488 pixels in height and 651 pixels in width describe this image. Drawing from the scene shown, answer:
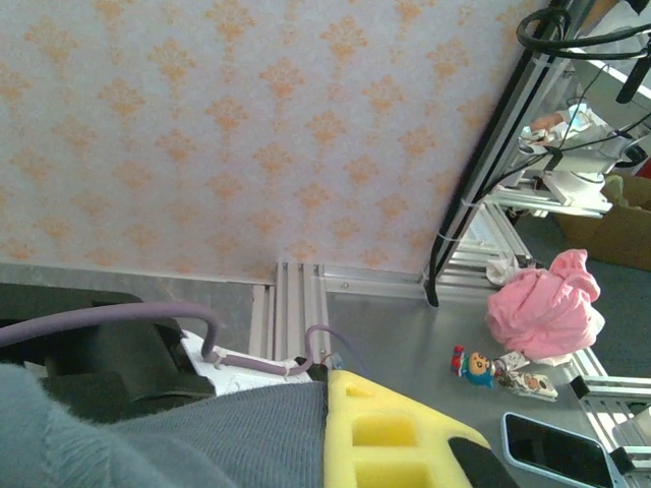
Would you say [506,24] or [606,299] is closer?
[506,24]

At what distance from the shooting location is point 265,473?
0.059 meters

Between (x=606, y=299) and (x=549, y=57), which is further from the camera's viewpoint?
(x=606, y=299)

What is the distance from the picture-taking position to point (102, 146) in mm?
582

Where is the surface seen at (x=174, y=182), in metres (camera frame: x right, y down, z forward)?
(-0.231, -0.099, 0.630)

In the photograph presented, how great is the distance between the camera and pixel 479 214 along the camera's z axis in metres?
1.037

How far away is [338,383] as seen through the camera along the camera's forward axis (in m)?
0.079

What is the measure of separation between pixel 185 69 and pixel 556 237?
8.180ft

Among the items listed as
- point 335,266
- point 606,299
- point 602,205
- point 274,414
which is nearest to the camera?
point 274,414

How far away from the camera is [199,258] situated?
0.741m

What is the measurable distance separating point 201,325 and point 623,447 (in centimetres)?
64.7

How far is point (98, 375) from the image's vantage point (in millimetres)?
188

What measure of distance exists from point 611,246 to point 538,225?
1.325 ft

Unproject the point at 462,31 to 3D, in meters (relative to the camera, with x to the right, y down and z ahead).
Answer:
(0.181, -0.274, 0.507)

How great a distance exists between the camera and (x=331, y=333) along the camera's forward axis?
662mm

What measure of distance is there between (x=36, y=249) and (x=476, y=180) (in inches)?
29.89

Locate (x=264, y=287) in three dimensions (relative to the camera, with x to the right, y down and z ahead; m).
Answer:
(-0.101, 0.076, 0.725)

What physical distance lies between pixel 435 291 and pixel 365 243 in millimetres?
161

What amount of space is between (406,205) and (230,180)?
298mm

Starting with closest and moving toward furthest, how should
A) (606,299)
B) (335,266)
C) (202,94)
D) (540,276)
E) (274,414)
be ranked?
1. (274,414)
2. (202,94)
3. (540,276)
4. (335,266)
5. (606,299)

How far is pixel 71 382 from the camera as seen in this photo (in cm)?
17.7

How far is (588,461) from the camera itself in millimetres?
561

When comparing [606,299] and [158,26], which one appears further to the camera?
[606,299]
